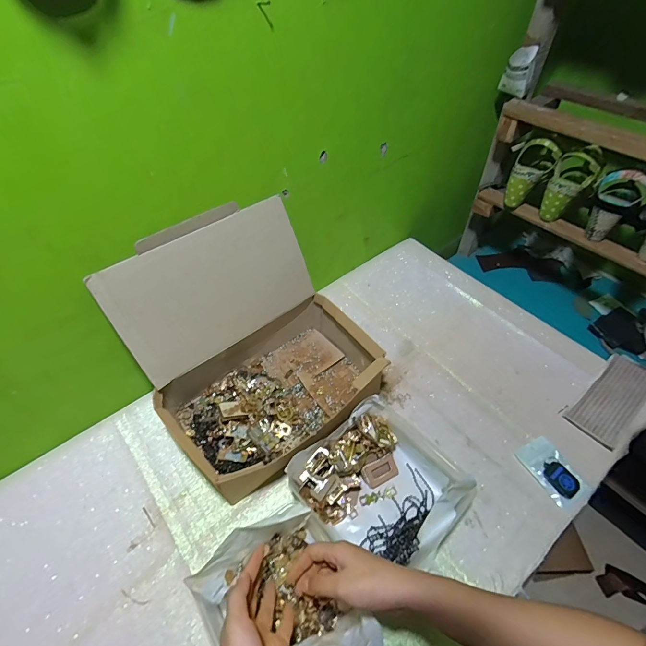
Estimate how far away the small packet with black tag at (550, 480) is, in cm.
57.3
